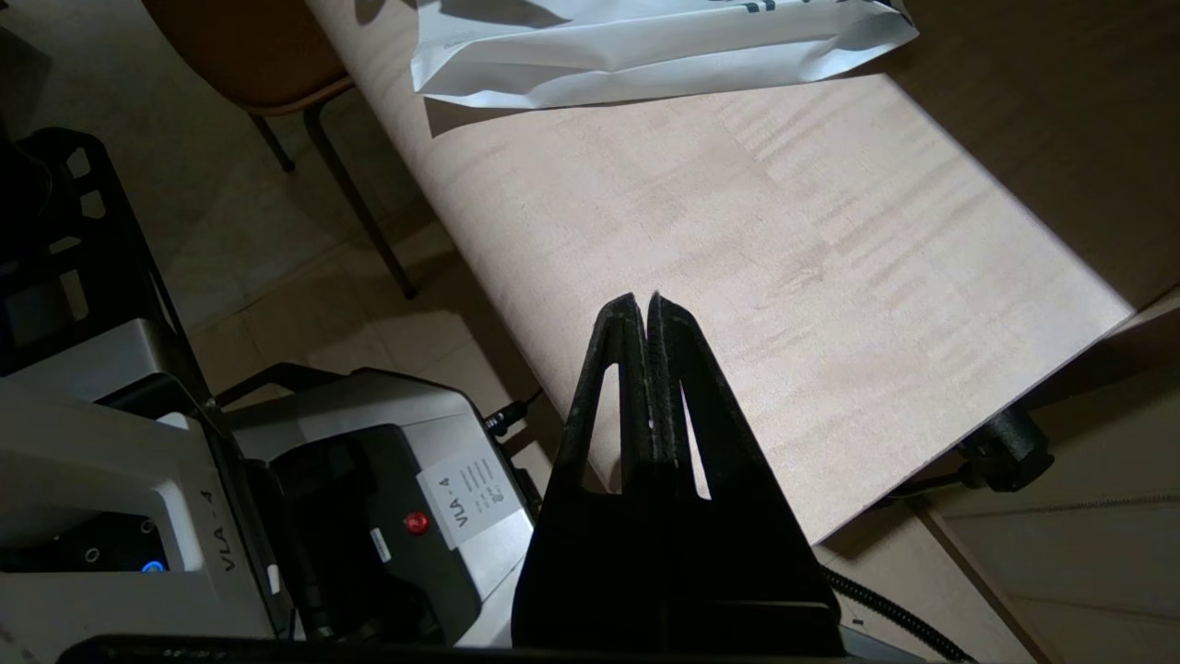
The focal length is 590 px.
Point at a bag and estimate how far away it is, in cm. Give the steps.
Position in the image: (646, 46)
Endpoints: (413, 54), (882, 54)
Span in the image = 882 − 413 = 469 px
Actual span ≈ 21.8 cm
Distance from the camera = focal length × actual span ÷ span in the image = 590 × 21.8 ÷ 469 = 27.4 cm
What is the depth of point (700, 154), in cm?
27.3
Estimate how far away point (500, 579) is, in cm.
70.3
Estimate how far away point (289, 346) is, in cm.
111.9
